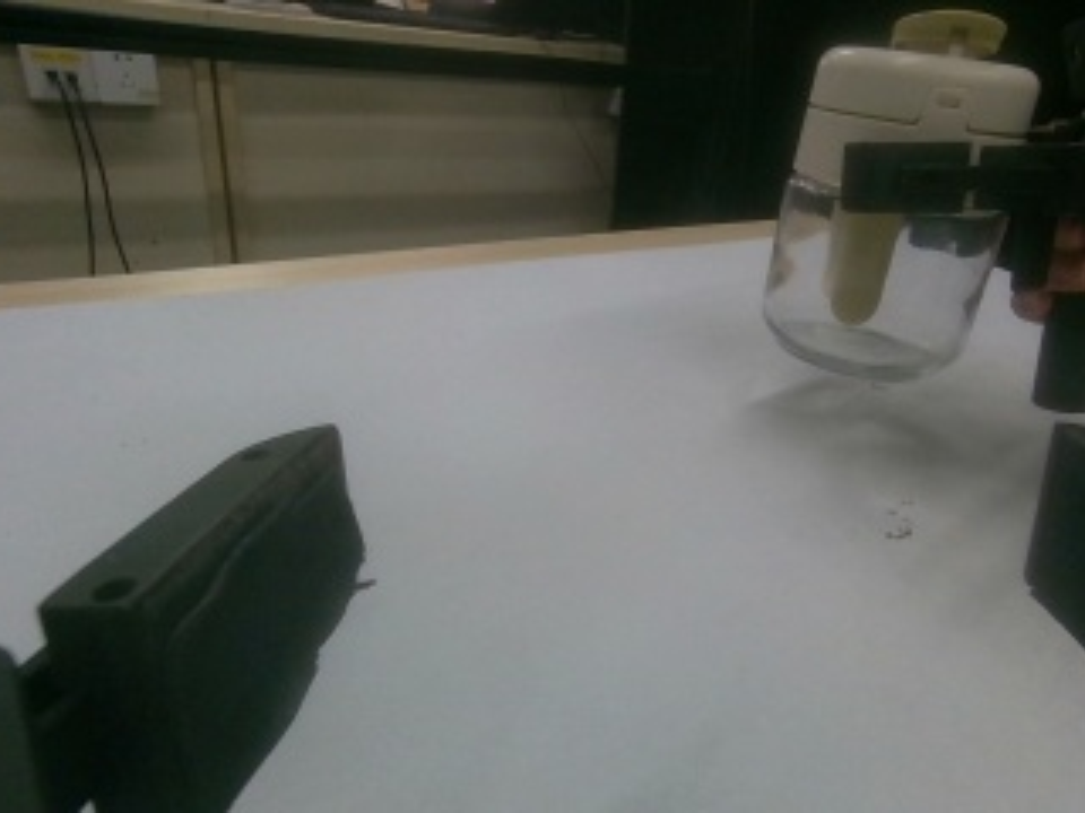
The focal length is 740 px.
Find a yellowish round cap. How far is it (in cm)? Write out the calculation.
Pixel: (954, 32)
Opposite edges: (893, 33), (1001, 33)
Size in the image = 1001 - 893 = 108 px
Actual size ≈ 3.6 cm
Distance = focal length × actual size / size in the image = 740 × 3.6 / 108 = 24.7 cm
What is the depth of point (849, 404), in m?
0.357
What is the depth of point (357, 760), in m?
0.166
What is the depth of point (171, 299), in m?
0.355
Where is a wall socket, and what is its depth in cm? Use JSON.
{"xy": [116, 76], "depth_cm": 114.2}
